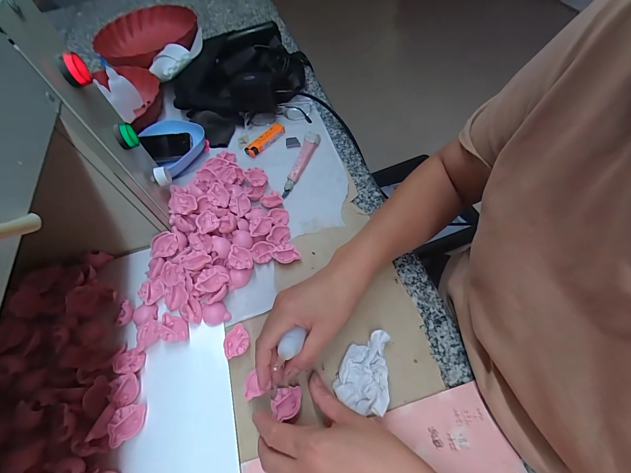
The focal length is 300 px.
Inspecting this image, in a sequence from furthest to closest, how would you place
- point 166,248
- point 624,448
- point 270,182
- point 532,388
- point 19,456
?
point 270,182 → point 166,248 → point 19,456 → point 532,388 → point 624,448

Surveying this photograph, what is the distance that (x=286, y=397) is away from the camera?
0.307 meters

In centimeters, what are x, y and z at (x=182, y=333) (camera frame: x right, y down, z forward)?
(-15.3, 11.1, 34.2)

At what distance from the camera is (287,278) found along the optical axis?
1.293ft

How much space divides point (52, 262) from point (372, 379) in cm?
41.3

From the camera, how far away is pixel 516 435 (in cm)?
26.7

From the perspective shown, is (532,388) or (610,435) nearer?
(610,435)

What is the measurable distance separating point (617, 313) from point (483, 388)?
5.99 inches

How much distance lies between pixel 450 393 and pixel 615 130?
10.11 inches

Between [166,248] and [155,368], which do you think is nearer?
[155,368]

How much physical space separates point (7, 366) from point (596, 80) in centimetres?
57.3

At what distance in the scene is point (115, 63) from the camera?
693 mm

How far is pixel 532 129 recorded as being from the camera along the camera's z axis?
22.6 cm

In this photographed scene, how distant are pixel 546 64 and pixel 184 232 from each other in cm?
42.0

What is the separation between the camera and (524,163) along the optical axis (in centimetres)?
23.5

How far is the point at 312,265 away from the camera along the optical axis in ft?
1.304

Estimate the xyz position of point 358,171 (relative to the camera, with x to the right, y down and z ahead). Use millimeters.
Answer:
(69, -103, 476)

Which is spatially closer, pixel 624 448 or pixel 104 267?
pixel 624 448

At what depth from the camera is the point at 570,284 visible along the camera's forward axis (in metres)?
0.211

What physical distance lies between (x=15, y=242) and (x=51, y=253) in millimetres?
255

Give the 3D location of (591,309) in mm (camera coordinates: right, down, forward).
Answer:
(184, 48, 199)

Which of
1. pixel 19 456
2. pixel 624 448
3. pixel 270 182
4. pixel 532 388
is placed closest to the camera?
pixel 624 448

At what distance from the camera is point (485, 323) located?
28.1 cm
